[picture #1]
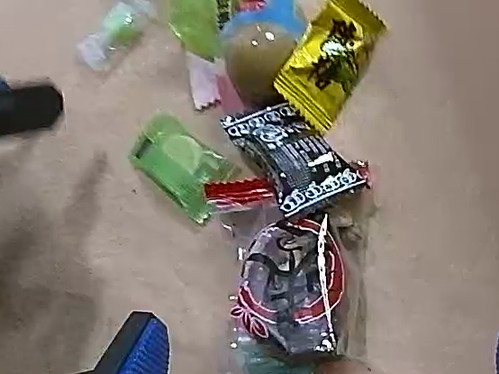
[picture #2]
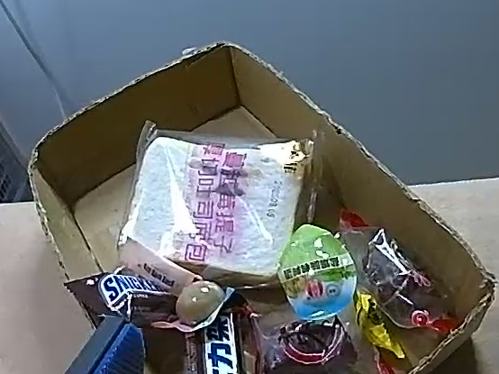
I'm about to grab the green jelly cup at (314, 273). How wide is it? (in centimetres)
3.9 cm.
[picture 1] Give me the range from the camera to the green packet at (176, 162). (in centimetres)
20.4 cm.
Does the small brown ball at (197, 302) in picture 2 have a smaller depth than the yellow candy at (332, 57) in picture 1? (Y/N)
N.
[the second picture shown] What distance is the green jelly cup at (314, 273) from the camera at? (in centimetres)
28.0 cm.
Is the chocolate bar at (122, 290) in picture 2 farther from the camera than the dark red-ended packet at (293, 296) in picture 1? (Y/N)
Y.
